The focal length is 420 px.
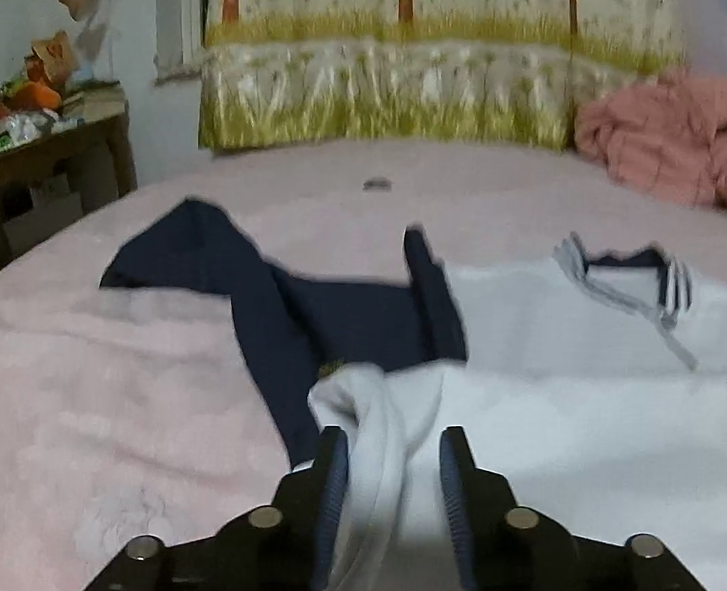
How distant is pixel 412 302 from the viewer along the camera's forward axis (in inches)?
12.88

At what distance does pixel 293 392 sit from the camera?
0.25m

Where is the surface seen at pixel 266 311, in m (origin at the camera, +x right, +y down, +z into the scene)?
(-0.070, 0.011, 0.296)

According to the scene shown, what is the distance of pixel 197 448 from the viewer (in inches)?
8.90

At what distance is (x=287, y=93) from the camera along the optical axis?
3.775 feet

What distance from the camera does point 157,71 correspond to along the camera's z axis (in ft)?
4.12

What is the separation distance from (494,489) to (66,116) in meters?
1.65

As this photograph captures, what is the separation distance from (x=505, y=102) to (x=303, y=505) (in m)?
1.29

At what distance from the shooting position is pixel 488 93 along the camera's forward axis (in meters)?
1.12

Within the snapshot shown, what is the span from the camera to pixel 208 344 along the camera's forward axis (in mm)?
325

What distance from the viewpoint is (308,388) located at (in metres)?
0.25

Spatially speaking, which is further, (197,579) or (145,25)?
(145,25)

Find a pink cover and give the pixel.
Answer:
(29, 388)

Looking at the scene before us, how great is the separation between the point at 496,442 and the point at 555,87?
1203 mm

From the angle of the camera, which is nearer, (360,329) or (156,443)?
(156,443)

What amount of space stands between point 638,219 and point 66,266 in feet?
3.08

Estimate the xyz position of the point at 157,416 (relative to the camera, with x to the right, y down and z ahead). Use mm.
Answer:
(-141, 78, 250)

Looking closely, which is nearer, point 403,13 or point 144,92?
point 403,13
